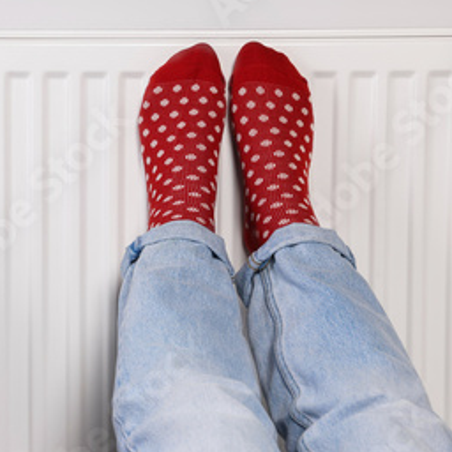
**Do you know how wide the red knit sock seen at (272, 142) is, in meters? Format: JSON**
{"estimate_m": 0.08}

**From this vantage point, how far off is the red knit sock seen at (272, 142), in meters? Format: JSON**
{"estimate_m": 1.42}

